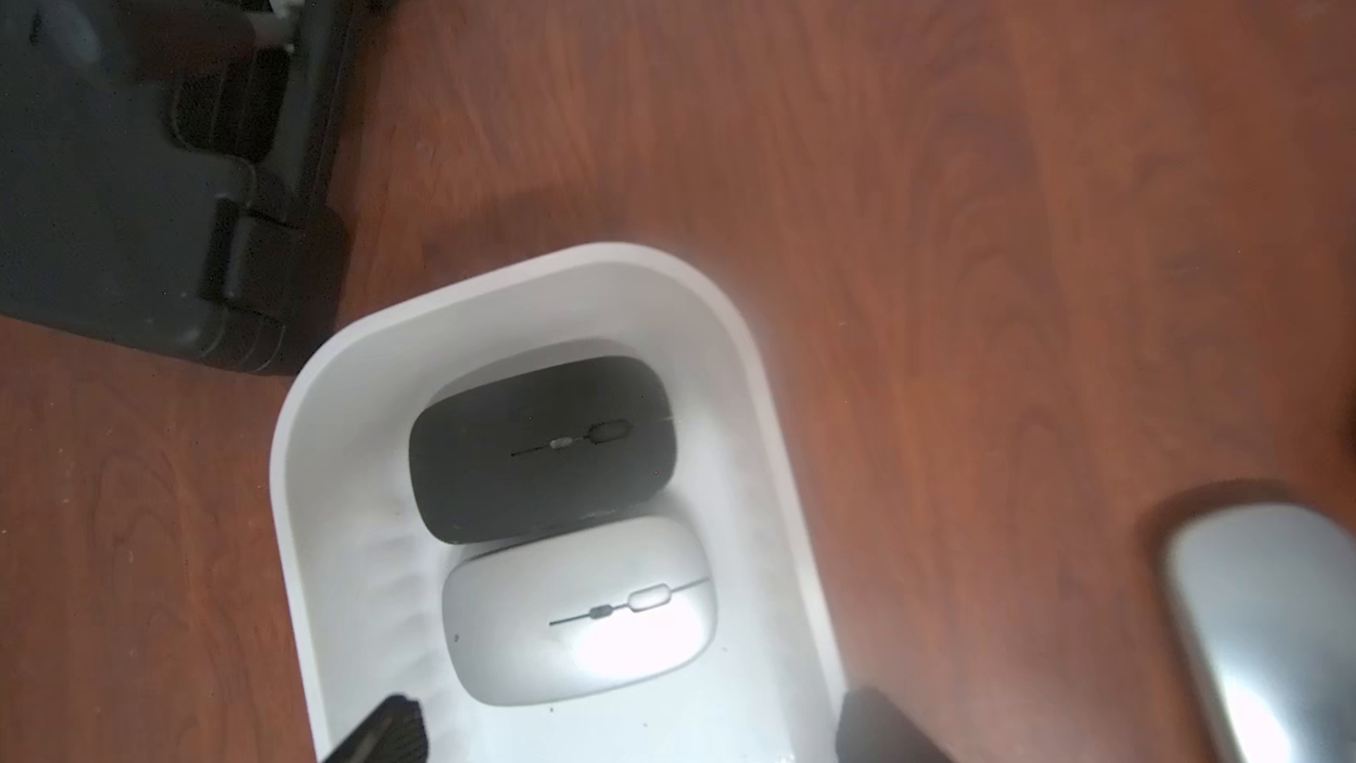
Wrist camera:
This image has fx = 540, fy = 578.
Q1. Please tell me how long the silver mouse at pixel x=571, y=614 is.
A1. About 10.6 cm.

